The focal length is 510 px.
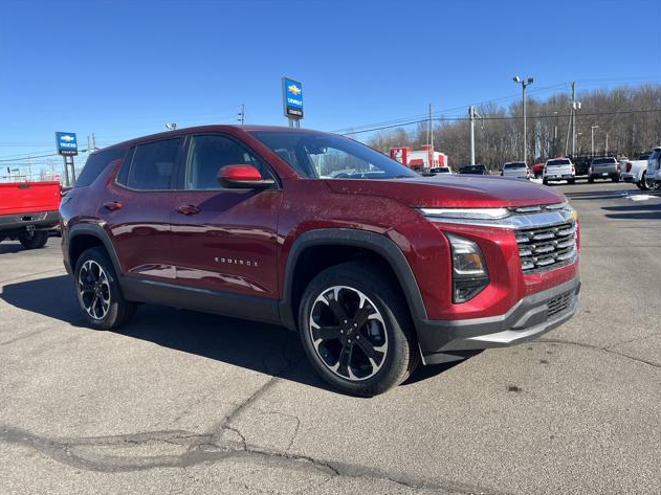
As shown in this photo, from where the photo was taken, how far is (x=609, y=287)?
236 inches

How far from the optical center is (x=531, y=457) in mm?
2590

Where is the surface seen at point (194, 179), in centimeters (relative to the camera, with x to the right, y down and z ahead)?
(-112, -56, 416)

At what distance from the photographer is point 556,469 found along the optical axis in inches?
97.8

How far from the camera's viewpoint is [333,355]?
3450 millimetres

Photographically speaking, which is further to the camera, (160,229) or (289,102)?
(289,102)

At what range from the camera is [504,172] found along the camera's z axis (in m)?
37.6

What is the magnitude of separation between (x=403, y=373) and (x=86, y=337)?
3.36 m

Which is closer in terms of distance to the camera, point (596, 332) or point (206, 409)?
point (206, 409)

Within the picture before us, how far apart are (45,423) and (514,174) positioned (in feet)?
125

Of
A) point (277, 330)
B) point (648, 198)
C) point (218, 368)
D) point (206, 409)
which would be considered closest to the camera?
point (206, 409)

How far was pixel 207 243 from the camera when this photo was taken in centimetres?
388

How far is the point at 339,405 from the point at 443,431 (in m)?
0.69

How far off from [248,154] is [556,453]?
279cm

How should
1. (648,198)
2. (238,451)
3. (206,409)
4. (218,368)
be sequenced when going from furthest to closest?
(648,198) > (218,368) > (206,409) > (238,451)

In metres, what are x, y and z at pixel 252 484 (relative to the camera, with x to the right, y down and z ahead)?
(-0.38, 1.16, 2.49)

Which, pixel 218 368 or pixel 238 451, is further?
pixel 218 368

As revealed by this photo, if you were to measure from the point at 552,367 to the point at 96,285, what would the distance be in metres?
4.19

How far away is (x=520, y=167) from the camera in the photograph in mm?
38709

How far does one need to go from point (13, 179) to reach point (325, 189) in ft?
223

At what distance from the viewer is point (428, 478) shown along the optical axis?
246 cm

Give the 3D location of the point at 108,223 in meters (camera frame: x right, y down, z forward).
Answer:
(-2.09, -0.23, 4.78)

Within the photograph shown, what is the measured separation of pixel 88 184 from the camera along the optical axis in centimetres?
523
